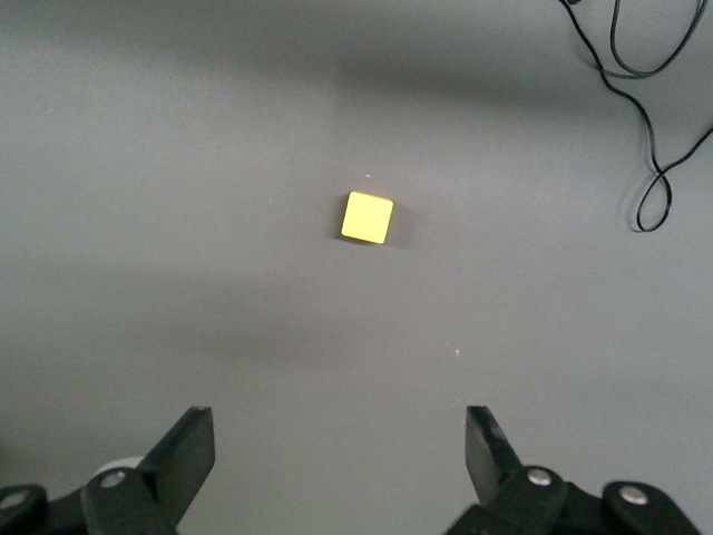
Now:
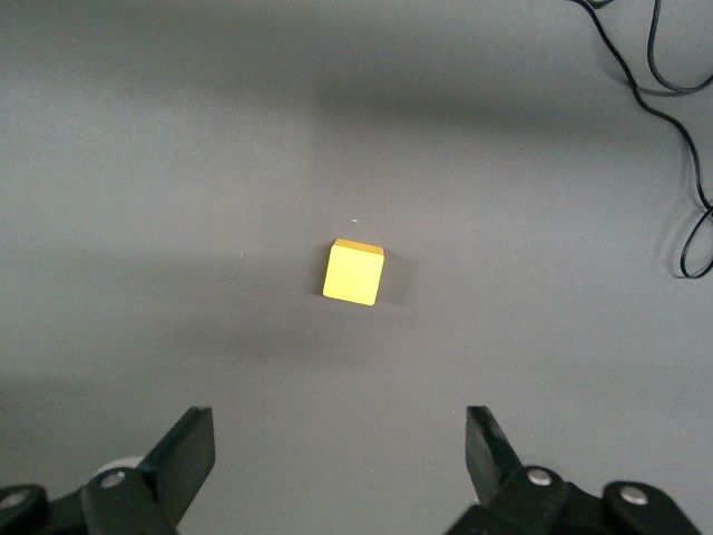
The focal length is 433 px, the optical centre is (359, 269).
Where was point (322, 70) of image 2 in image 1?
[344, 48]
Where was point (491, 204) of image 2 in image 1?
[482, 165]
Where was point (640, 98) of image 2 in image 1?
[606, 80]
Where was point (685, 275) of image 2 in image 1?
[641, 229]
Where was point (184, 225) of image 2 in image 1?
[222, 177]
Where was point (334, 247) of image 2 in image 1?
[352, 194]
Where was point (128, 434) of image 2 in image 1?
[165, 360]
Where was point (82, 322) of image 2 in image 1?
[130, 260]
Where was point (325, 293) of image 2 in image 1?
[343, 233]
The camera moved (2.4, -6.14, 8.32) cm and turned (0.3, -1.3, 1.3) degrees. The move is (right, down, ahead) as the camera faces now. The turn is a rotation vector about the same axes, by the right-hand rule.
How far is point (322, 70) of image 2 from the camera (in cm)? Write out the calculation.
In image 1: (344, 48)
Lens distortion: small
Corrected for the turn = (344, 48) rotated by (-0.3, 1.3, -1.3) degrees = (349, 51)
Shift in x = 349 − 322 = 27 px
Pixels from centre = 349 − 359 = -10 px
Depth = (focal length × move right − pixels from centre × move ahead) / shift = (433 × 2.4 − (-10) × 8.32) / 27 = (1039.2 − (-83.2)) / 27 = 1122.4 / 27 = 41.6 cm
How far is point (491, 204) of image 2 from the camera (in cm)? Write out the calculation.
In image 1: (482, 165)
Lens distortion: small
Corrected for the turn = (482, 165) rotated by (-0.3, 1.3, -1.3) degrees = (490, 164)
Shift in y = 164 − 204 = -40 px
Pixels from centre = 164 − 269 = -105 px
Depth = (focal length × move down − pixels from centre × move ahead) / shift = (433 × (-6.14) − (-105) × 8.32) / (-40) = (-2658.62 − (-873.6)) / (-40) = -1785.02 / (-40) = 44.6 cm
